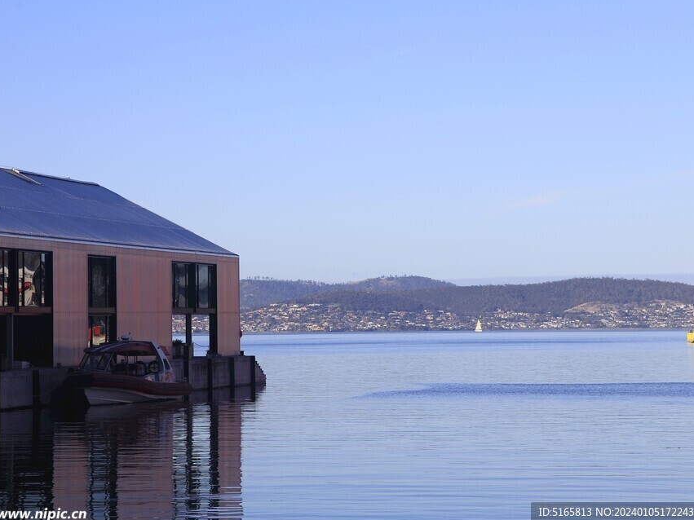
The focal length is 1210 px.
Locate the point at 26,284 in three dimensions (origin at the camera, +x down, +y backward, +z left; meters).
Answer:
(1.11, -55.29, 14.75)

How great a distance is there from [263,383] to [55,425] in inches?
1331

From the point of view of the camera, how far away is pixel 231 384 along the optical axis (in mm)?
71817

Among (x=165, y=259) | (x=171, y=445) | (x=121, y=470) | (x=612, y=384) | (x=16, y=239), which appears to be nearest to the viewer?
(x=121, y=470)

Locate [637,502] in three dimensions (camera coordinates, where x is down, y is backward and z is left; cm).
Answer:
(499, -2487, -597)

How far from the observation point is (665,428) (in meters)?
43.1

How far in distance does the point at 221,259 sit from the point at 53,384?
63.3 feet

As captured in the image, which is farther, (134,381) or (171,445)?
(134,381)

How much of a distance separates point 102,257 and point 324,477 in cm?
3457

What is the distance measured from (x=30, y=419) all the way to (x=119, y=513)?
86.8 feet

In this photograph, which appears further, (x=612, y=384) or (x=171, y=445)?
(x=612, y=384)

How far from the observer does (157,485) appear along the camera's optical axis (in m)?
27.1

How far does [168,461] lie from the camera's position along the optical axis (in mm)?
32365

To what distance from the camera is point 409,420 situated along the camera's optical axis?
47.6m

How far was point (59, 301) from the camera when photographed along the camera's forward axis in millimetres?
57090

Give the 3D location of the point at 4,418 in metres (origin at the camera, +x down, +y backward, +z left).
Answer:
(6.34, -48.04, 13.69)

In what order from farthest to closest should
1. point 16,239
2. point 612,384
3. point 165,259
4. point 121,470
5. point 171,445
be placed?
point 612,384 > point 165,259 > point 16,239 > point 171,445 > point 121,470

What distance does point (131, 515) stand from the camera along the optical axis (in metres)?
22.6

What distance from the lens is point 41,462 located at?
32.2m

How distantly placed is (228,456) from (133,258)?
30.9 metres

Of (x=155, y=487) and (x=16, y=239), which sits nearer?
(x=155, y=487)

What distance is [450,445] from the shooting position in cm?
3728

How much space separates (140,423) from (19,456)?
13436mm
